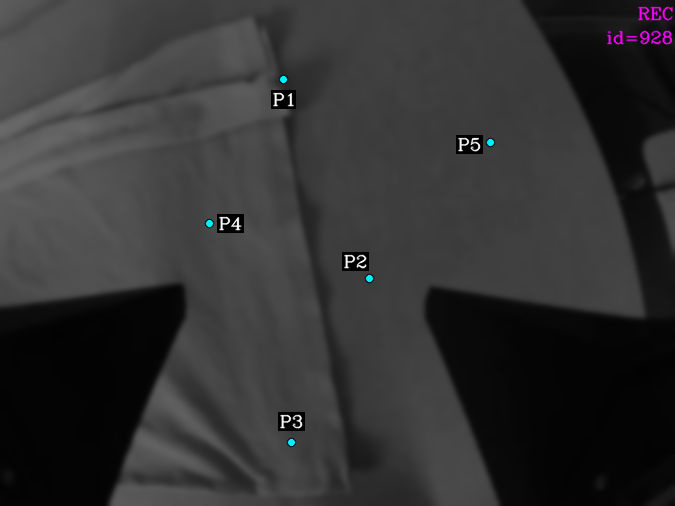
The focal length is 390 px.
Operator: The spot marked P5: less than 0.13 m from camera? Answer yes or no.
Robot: No.
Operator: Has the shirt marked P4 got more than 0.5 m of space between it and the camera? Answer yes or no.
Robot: No.
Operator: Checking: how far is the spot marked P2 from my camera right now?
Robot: 0.278 m.
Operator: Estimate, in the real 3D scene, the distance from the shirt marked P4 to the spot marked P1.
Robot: 0.136 m.
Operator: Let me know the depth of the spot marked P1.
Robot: 0.299 m.
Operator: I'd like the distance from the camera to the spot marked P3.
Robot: 0.260 m.
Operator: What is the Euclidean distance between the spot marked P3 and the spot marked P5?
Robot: 0.282 m.
